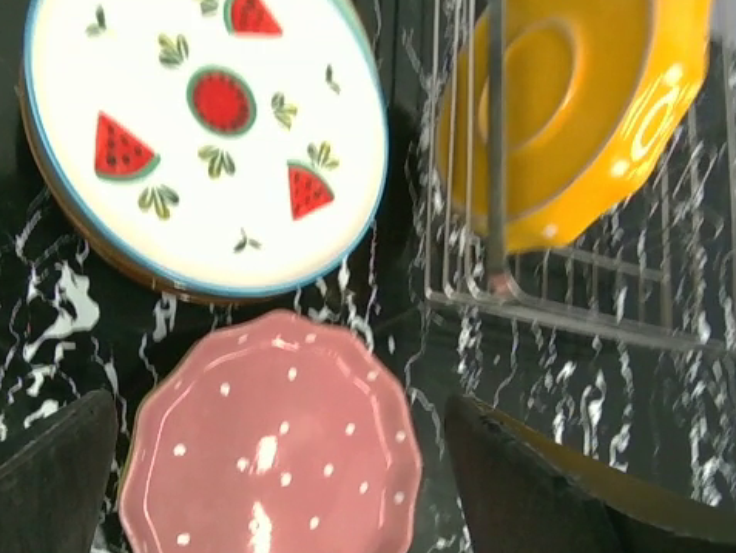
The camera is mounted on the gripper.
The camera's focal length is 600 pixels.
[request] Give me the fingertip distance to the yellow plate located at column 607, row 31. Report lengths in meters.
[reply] About 0.299 m.
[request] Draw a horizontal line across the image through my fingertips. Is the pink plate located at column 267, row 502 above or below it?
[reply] Below.
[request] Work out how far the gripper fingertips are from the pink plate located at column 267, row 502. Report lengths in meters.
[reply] About 0.222 m.
